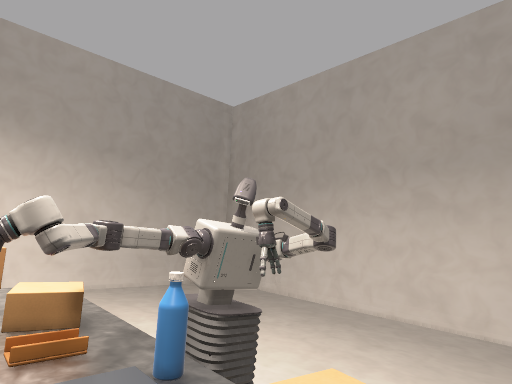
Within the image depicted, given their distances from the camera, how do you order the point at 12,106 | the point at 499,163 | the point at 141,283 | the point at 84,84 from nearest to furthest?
the point at 499,163
the point at 12,106
the point at 84,84
the point at 141,283

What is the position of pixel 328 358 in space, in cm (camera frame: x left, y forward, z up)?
(-72.3, 336.1, -166.0)

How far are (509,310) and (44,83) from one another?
8007 mm

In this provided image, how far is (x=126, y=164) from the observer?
7.019 meters

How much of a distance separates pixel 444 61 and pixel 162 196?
5891 mm

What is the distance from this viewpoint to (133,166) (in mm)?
7117

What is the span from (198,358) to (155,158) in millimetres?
6554

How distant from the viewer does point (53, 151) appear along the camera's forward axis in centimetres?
612.8

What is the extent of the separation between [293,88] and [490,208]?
178.88 inches

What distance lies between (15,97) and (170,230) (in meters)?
6.100

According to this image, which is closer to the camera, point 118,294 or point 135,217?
point 118,294

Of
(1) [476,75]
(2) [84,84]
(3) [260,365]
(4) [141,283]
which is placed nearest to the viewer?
(3) [260,365]

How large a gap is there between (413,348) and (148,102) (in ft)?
21.850

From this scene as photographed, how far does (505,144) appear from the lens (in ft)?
14.599

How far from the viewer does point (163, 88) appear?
7.702 m

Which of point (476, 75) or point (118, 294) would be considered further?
point (118, 294)

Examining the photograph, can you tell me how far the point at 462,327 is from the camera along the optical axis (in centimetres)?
454.0

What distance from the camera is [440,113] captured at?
16.761 ft

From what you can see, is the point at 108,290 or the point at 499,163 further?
the point at 108,290

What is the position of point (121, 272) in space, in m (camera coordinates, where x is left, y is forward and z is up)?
(2.719, 6.816, -1.627)

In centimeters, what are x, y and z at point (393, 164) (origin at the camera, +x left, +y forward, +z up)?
(-226.4, 555.3, 45.3)

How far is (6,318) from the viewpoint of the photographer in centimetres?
96.4

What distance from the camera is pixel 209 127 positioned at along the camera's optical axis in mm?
8505
